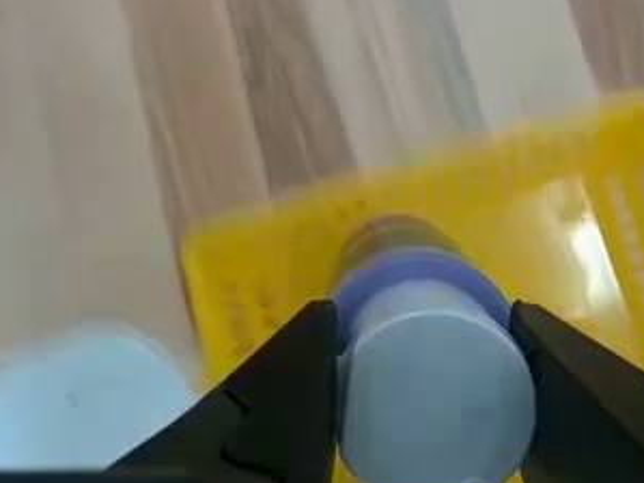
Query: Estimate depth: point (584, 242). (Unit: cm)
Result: 24.7
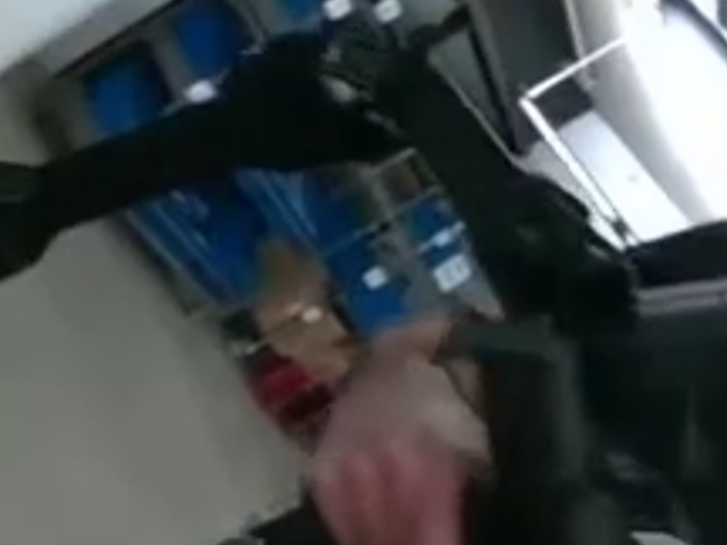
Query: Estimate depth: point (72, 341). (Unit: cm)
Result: 395.4
